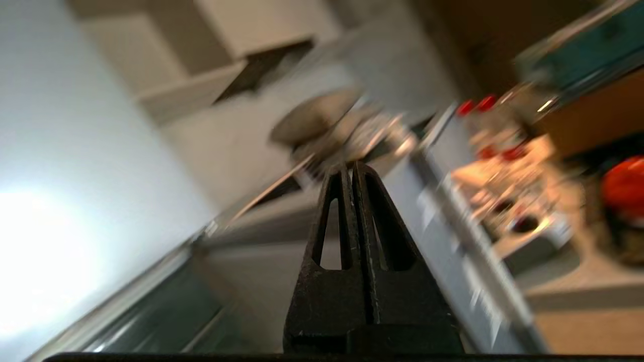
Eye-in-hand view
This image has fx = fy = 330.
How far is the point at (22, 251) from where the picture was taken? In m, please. Around 0.472 meters
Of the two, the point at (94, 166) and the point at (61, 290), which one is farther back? The point at (94, 166)
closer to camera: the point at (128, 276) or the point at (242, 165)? The point at (128, 276)
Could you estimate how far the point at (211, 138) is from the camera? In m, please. Around 1.641 meters
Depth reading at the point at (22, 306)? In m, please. Around 0.454 meters
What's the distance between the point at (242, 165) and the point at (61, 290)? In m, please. Around 1.252 meters
